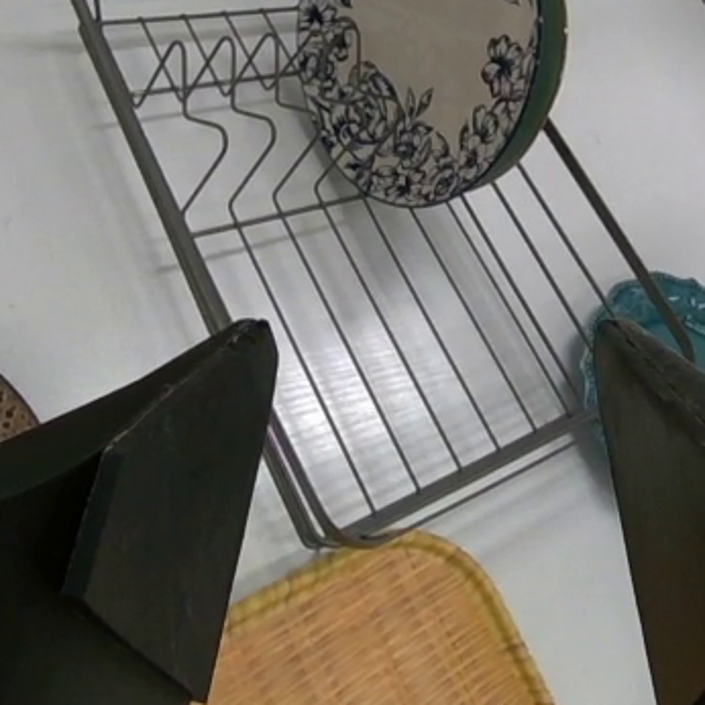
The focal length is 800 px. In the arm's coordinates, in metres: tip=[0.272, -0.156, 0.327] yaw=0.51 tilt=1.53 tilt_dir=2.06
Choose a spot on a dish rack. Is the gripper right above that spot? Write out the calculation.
Dish rack: pixel (426, 324)
Where the gripper would land: (188, 633)
Gap right in the picture ≈ 0.117 m
Gap up in the picture ≈ 0.196 m
Picture right, in the arm's axes = (cos(yaw), sin(yaw)) = (cos(0.51), sin(0.51)) = (0.873, 0.488)
Picture up, in the arm's axes = (-sin(yaw), cos(yaw)) = (-0.488, 0.873)
Move = gap right * picture right + gap up * picture up = 0.117 * (0.873, 0.488) + 0.196 * (-0.488, 0.873) = (0.006, 0.228) m
Target = tip + move = (0.272, -0.156) + (0.006, 0.228) = (0.278, 0.072) m
Length of the move = sqrt(0.006^2 + 0.228^2) = 0.228 m
Lined up (within 0.02 m)? 0.228 >= 0.02, so no
